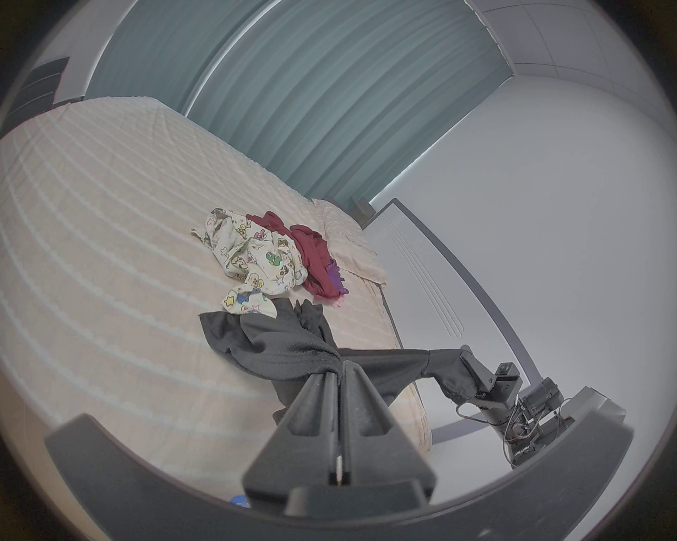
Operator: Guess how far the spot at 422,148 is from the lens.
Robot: 55.8 in
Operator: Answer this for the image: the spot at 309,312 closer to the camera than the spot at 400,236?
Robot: Yep
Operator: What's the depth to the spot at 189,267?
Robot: 13.7 in
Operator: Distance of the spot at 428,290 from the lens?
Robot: 32.2 in
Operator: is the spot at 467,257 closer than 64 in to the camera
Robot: Yep
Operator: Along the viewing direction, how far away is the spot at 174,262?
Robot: 12.8 in
